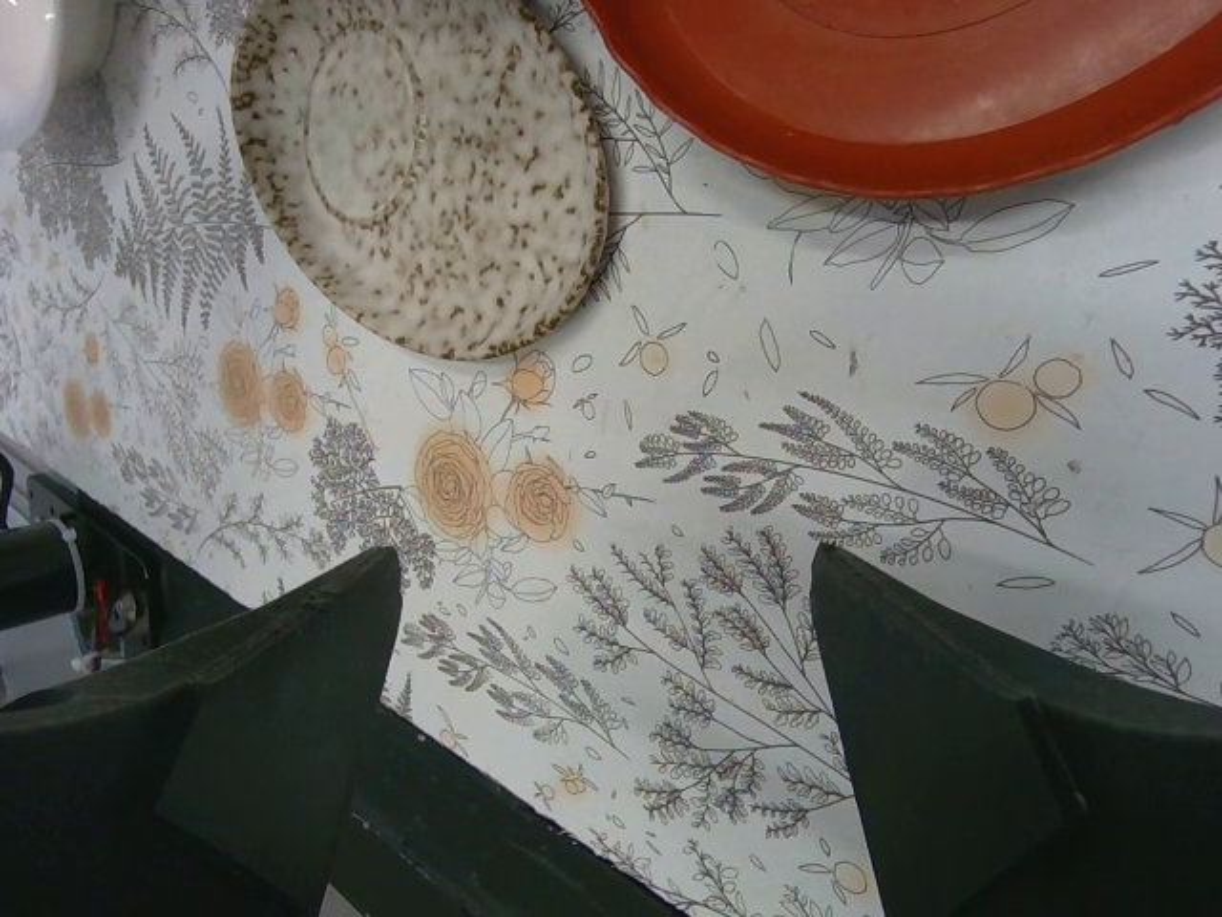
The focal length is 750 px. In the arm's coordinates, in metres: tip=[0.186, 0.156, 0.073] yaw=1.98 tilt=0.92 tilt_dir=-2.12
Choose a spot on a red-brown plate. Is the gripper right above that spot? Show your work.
Red-brown plate: at (860, 96)
Where the gripper would land: (749, 509)
Error right in the picture ≈ 0.027 m
Error up in the picture ≈ 0.096 m
Picture right, in the arm's axes = (cos(yaw), sin(yaw)) = (cos(1.98), sin(1.98)) = (-0.398, 0.917)
Picture up, in the arm's axes = (-sin(yaw), cos(yaw)) = (-0.917, -0.398)
Move = error right × picture right + error up × picture up = 0.027 × (-0.398, 0.917) + 0.096 × (-0.917, -0.398) = (-0.099, -0.013) m
Target = tip + move = (0.186, 0.156) + (-0.099, -0.013) = (0.087, 0.143) m
Distance to move = √((-0.099)² + (-0.013)²) = 0.100 m
Lined up (within 0.02 m)? 0.100 ≥ 0.02, so no
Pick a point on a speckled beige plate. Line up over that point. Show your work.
Speckled beige plate: at (417, 134)
Where the gripper would land: (749, 509)
Error right in the picture ≈ -0.117 m
Error up in the picture ≈ 0.111 m
Picture right, in the arm's axes = (cos(yaw), sin(yaw)) = (cos(1.98), sin(1.98)) = (-0.398, 0.917)
Picture up, in the arm's axes = (-sin(yaw), cos(yaw)) = (-0.917, -0.398)
Move = error right × picture right + error up × picture up = -0.117 × (-0.398, 0.917) + 0.111 × (-0.917, -0.398) = (-0.055, -0.151) m
Target = tip + move = (0.186, 0.156) + (-0.055, -0.151) = (0.131, 0.005) m
Distance to move = √((-0.055)² + (-0.151)²) = 0.161 m
Lined up before moving (within 0.02 m)? 0.161 ≥ 0.02, so no
